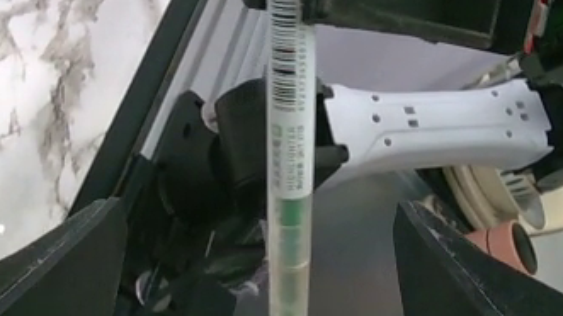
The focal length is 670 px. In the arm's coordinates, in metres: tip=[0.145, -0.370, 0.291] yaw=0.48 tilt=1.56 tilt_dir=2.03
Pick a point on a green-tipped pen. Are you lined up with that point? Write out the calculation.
Green-tipped pen: at (286, 60)
Where the gripper would land if lowered vertically: (258, 217)
Offset right in the image ≈ -0.022 m, after correcting for the viewing angle (in raw pixels, the point is right of the landing spot)
Offset up in the image ≈ 0.014 m
Image right, in the arm's axes = (cos(yaw), sin(yaw)) = (cos(0.48), sin(0.48)) = (0.887, 0.462)
Image up, in the arm's axes = (-sin(yaw), cos(yaw)) = (-0.462, 0.887)
Move = offset right · image right + offset up · image up = -0.022 · (0.887, 0.462) + 0.014 · (-0.462, 0.887) = (-0.026, 0.002) m
Target = tip + move = (0.145, -0.370) + (-0.026, 0.002) = (0.119, -0.368) m
Distance to move = √((-0.026)² + 0.002²) = 0.026 m
Lined up (within 0.02 m)? 0.026 ≥ 0.02, so no
